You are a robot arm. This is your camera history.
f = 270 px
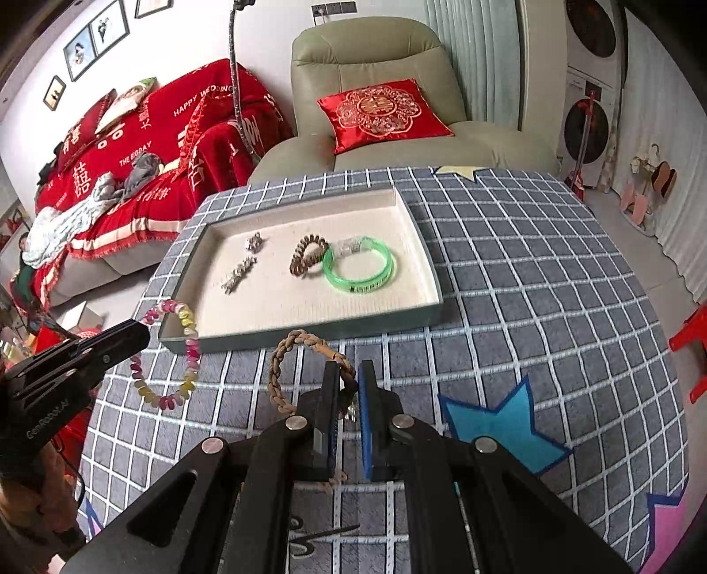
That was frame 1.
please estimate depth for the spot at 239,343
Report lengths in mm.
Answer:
247
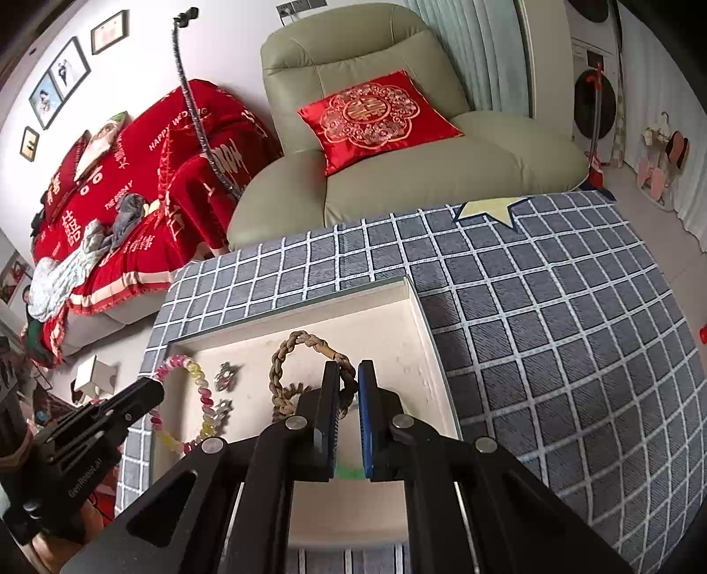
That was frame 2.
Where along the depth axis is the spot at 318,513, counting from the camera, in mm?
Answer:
166
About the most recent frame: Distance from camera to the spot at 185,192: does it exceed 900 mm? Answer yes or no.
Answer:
No.
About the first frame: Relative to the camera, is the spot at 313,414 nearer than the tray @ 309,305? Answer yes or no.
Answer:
Yes.
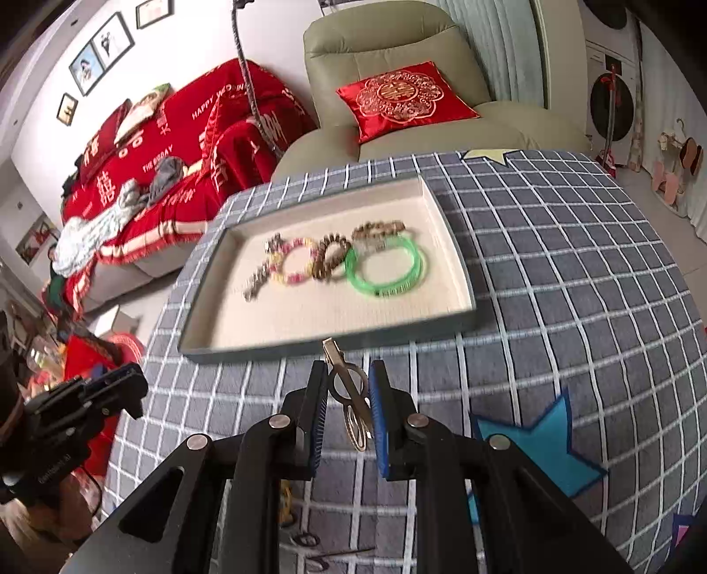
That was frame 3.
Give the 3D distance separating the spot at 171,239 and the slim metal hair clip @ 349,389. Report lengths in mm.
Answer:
1230
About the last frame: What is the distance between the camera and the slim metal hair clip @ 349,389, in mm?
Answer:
128
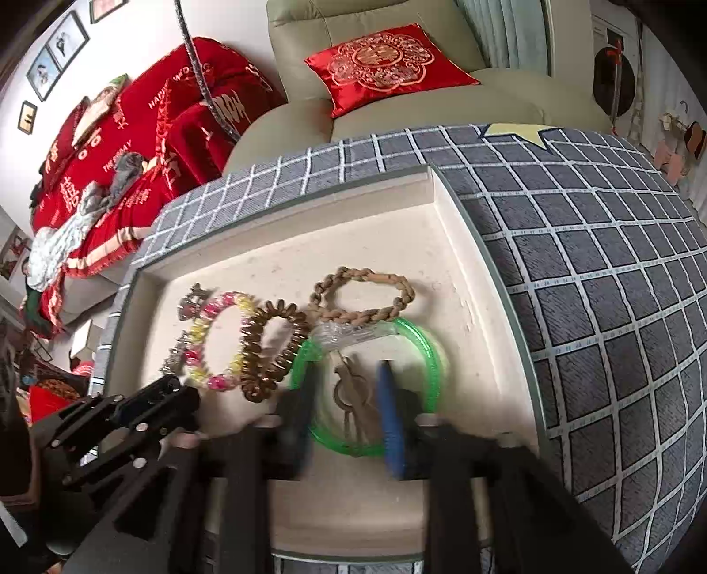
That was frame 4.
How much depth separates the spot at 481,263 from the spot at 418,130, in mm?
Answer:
134
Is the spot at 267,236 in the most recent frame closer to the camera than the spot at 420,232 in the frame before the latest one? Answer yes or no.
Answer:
Yes.
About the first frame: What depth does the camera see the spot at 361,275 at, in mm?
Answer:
292
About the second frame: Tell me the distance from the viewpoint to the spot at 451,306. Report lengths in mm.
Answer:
247
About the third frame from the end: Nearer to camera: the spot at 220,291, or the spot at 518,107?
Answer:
spot at 220,291
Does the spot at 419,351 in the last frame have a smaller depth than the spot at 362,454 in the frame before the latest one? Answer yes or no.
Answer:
Yes.
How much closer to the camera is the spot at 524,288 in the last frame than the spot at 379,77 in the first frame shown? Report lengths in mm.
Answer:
741
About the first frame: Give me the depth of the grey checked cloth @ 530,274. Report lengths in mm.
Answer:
262
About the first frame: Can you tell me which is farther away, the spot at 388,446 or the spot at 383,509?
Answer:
spot at 383,509
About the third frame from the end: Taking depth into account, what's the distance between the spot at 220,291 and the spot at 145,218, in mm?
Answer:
1146
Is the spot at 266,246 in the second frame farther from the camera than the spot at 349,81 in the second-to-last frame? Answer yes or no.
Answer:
No.
